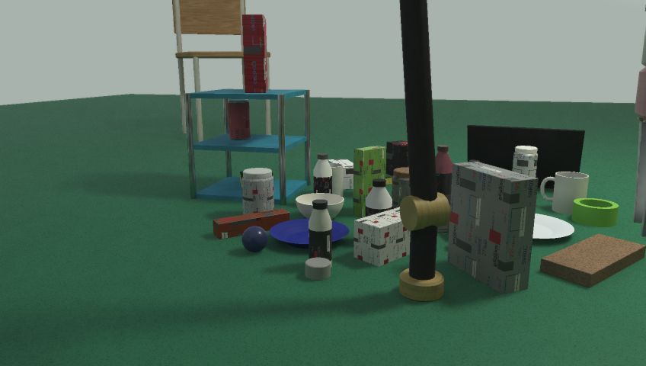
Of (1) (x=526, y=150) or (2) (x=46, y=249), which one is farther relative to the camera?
(1) (x=526, y=150)

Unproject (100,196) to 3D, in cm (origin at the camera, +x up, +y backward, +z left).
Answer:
(-4.2, -158.4, 69.2)

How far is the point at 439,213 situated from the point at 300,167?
1.20 metres

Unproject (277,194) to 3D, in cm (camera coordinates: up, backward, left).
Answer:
(-3.6, -153.7, 13.7)

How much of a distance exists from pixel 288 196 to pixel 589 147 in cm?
168.1

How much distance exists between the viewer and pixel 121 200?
1539 millimetres

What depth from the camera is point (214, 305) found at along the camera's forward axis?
86.8 centimetres

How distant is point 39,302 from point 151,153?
1.52 metres

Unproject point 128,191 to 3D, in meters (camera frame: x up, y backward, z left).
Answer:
(-0.028, -1.639, 0.628)

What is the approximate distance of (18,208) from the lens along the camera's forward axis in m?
1.45

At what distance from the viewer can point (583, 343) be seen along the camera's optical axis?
74.7 centimetres

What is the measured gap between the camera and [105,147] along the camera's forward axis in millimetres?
2503

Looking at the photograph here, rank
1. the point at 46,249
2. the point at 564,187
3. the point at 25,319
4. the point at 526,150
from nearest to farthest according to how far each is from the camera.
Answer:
the point at 25,319 < the point at 46,249 < the point at 564,187 < the point at 526,150

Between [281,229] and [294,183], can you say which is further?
[294,183]

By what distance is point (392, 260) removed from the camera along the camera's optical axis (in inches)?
41.60

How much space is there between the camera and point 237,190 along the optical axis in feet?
5.23

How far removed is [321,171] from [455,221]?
49.7cm

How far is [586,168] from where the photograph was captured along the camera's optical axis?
1.96 meters

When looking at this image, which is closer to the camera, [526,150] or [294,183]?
[526,150]

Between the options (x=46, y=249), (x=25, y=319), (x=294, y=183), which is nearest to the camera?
(x=25, y=319)

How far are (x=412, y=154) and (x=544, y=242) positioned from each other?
0.51 metres

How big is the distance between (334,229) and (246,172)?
284 mm

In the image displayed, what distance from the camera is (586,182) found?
1359 millimetres
